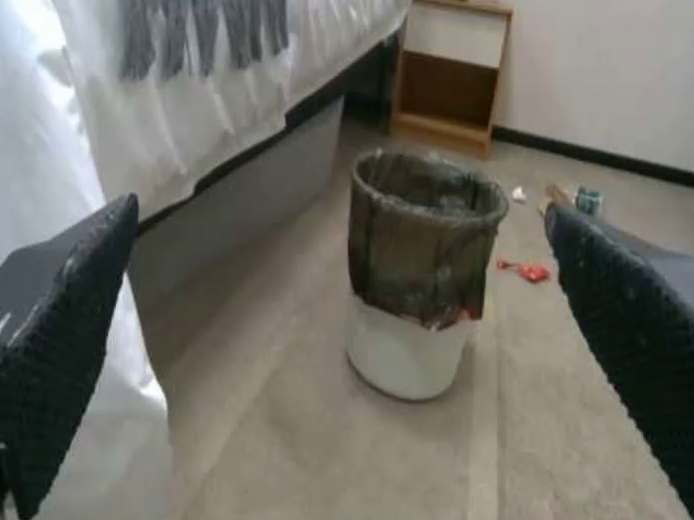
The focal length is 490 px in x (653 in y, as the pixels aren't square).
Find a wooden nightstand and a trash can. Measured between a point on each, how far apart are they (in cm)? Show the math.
Wooden nightstand: pixel (454, 39), depth ≈ 178.7 cm
Trash can: pixel (428, 293), depth ≈ 70.6 cm
Gap across the image ≈ 69.5 cm
Depth gap = 178.7 - 70.6 = 108.1 cm
Straight-line distance = √(gap across the image² + depth gap²) = √(69.5² + 108.1²) = 128.5 cm
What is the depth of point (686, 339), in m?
0.078
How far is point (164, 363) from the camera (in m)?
0.786
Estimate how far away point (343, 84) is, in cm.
155.9
